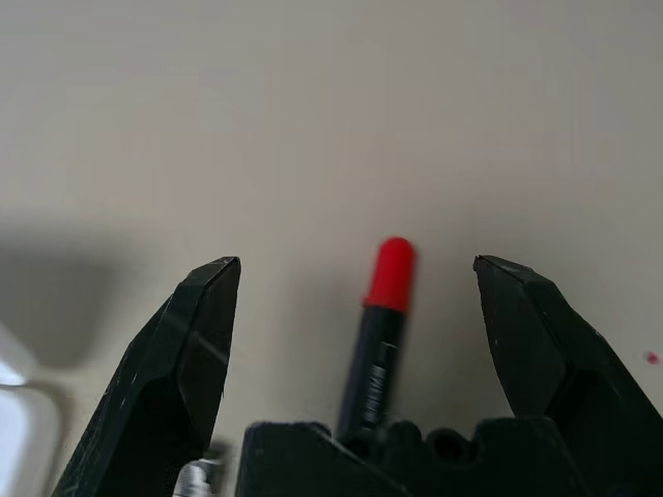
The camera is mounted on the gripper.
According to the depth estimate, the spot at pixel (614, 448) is 7.0 cm from the camera.
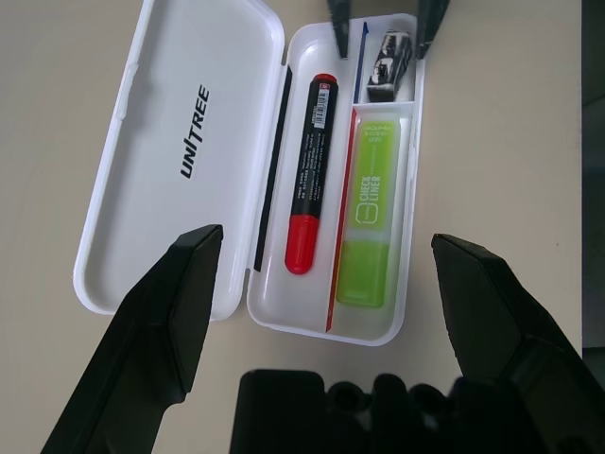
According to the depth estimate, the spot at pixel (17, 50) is 37.7 cm from the camera.
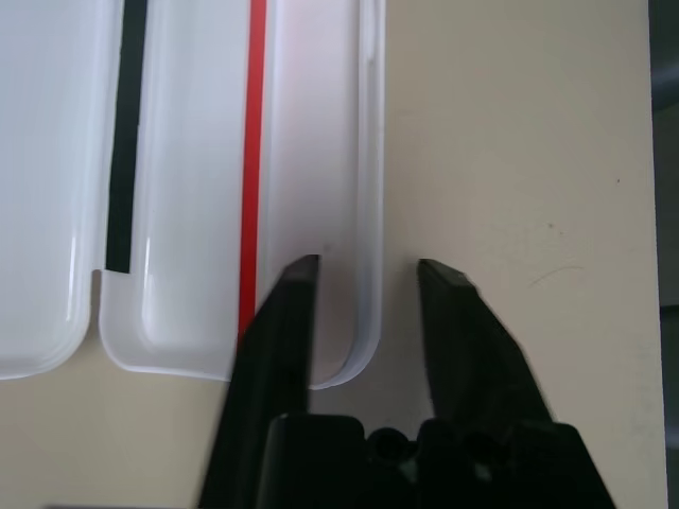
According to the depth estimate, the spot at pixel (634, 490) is 11.6 cm from the camera.
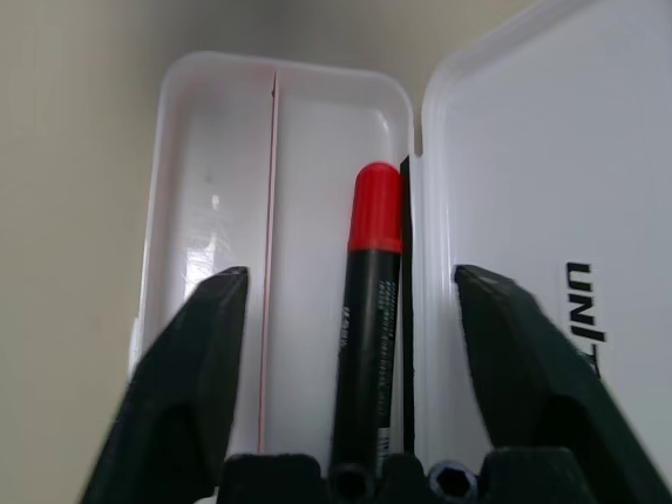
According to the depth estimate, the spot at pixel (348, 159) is 16.4 cm from the camera.
